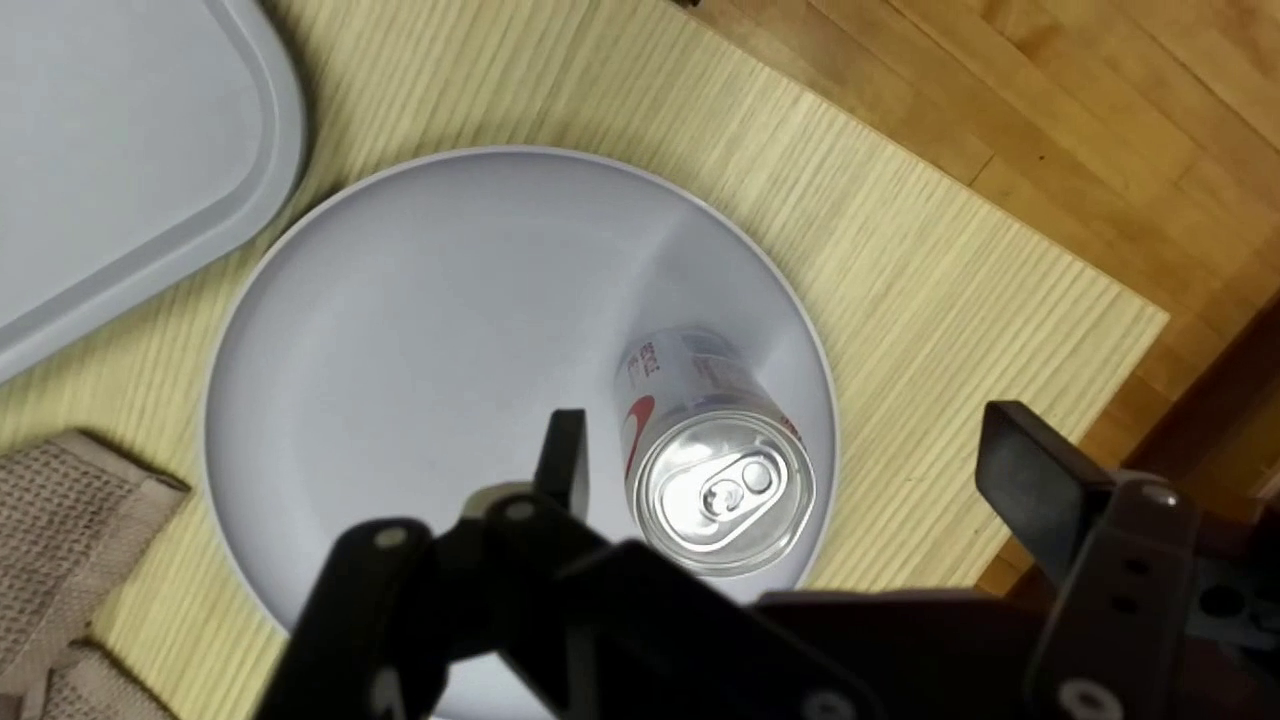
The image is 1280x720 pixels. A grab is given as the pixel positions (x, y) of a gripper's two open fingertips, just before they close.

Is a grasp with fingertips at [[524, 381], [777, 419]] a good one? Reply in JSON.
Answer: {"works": false, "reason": "finger_hits_object"}

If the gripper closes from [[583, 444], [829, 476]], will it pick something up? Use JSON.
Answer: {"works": true}

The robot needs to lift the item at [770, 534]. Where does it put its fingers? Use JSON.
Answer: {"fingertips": [[596, 482], [823, 422]]}

